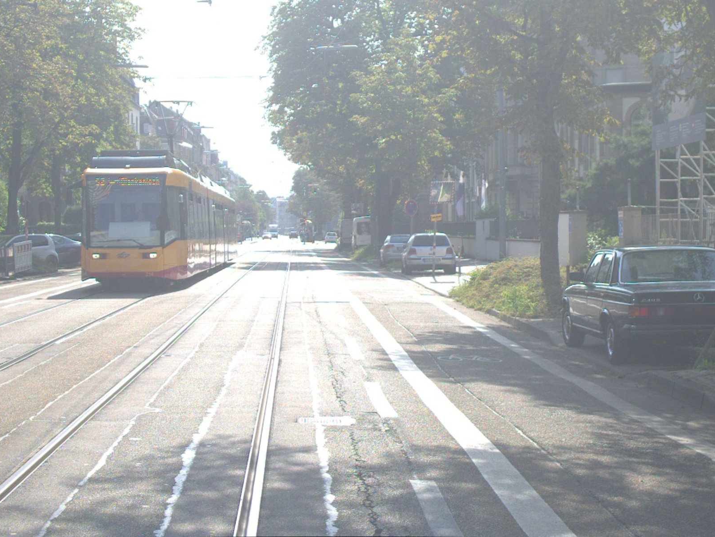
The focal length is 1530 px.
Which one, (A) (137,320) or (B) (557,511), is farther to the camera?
(A) (137,320)

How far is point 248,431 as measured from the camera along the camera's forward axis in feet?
36.9

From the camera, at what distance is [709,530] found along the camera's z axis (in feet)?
26.2

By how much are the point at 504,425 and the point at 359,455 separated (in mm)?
2292

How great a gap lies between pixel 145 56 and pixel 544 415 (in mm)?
53899

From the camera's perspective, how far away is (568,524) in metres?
7.96

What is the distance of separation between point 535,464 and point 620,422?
2.72m

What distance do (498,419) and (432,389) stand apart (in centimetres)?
226

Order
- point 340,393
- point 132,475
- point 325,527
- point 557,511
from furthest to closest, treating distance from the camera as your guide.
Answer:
point 340,393 > point 132,475 > point 557,511 > point 325,527

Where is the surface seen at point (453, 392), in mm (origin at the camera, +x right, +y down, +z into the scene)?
(894, 1143, 14280)

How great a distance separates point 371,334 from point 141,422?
32.4 feet

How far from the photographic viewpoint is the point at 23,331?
2180 cm

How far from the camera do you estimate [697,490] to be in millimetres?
9242

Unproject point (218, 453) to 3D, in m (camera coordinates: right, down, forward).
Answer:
(-0.92, 1.21, 10.11)

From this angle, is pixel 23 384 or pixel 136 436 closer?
pixel 136 436

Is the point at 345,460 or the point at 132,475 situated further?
the point at 345,460

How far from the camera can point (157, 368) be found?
16085 mm

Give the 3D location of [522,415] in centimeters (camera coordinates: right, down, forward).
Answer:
(138, 122, 1280)

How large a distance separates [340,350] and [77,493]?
10.2 meters

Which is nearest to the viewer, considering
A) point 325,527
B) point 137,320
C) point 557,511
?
point 325,527

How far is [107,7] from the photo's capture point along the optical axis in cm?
6263

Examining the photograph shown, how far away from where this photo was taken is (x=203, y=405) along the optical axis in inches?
501

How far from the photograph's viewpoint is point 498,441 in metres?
11.0
